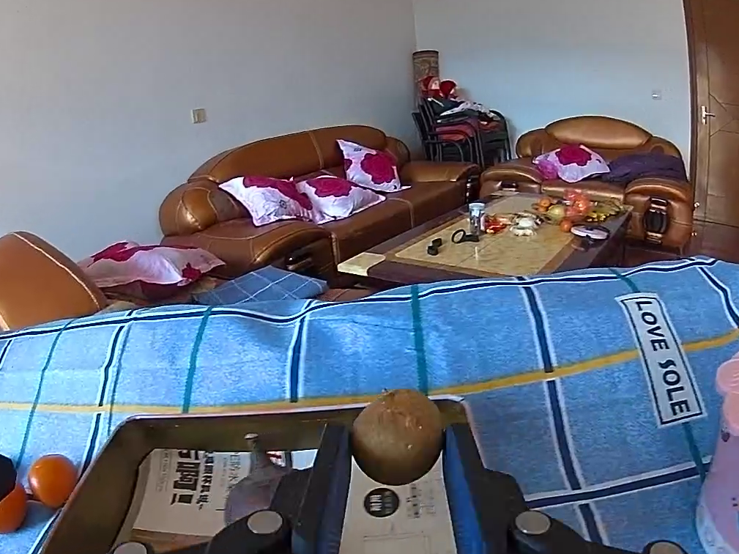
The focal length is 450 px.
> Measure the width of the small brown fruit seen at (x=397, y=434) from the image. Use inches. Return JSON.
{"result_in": 0.9}
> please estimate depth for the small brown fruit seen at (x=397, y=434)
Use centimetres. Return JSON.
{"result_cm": 11.3}
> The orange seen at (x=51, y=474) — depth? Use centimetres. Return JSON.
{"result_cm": 21.4}
